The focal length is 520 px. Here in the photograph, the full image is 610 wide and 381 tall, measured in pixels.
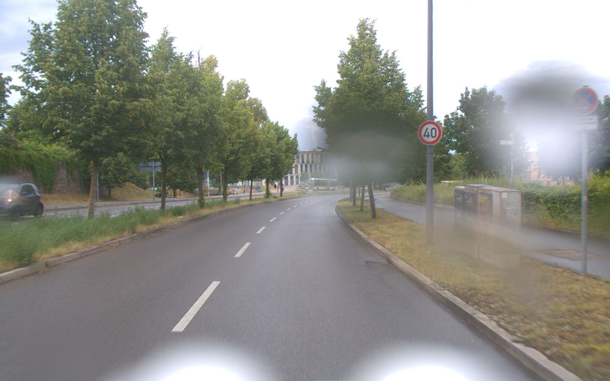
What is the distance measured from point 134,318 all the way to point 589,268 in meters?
7.44

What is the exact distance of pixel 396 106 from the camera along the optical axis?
20.4 m

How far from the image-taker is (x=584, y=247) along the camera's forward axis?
11799 mm

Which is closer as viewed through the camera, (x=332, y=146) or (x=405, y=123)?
(x=405, y=123)

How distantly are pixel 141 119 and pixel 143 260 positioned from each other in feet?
16.5

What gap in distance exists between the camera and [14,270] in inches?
345

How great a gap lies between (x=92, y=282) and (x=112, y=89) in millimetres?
7052

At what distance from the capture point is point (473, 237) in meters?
10.9

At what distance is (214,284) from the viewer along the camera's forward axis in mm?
8226

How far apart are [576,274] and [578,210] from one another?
8.10 meters

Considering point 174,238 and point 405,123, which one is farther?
point 405,123

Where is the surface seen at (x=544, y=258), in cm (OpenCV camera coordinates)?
(458, 125, 999)

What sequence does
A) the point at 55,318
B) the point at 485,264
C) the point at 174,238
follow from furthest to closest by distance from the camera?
1. the point at 174,238
2. the point at 485,264
3. the point at 55,318

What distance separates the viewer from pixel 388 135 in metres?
20.9

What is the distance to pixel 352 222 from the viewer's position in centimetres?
2211

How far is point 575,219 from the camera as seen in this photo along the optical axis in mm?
15354

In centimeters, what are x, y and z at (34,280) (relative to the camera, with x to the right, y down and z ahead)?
(-436, 138, 848)

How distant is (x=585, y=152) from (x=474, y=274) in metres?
45.2

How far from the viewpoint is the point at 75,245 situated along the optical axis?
1159cm

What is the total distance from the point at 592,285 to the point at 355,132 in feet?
49.7

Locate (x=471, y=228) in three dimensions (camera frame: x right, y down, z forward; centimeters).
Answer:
(350, 77, 1096)

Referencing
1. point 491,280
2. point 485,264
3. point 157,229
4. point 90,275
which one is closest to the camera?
point 491,280

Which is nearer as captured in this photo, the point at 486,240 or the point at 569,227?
the point at 486,240
